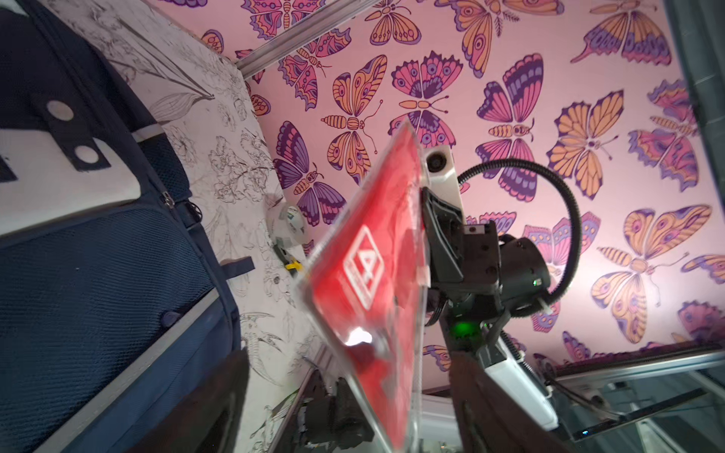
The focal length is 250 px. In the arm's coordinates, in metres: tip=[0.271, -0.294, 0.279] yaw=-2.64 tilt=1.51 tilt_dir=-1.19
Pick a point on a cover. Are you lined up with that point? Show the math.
Cover: at (373, 275)
Where the gripper would land if it went straight down: (346, 367)
Offset right in the picture ≈ -0.021 m, ignoring height (the point only appears right of the landing spot because of the viewpoint)
Offset up in the picture ≈ 0.015 m
Picture right, in the arm's axes = (cos(yaw), sin(yaw)) = (cos(-2.64), sin(-2.64)) = (-0.877, -0.481)
Picture up, in the arm's axes = (-sin(yaw), cos(yaw)) = (0.481, -0.877)
Move = offset right × picture right + offset up × picture up = -0.021 × (-0.877, -0.481) + 0.015 × (0.481, -0.877) = (0.026, -0.003) m
Target = tip + move = (0.271, -0.294) + (0.026, -0.003) = (0.297, -0.297) m
Length of the move = √(0.026² + (-0.003)²) = 0.026 m
Lined up (within 0.02 m)? 0.026 ≥ 0.02, so no
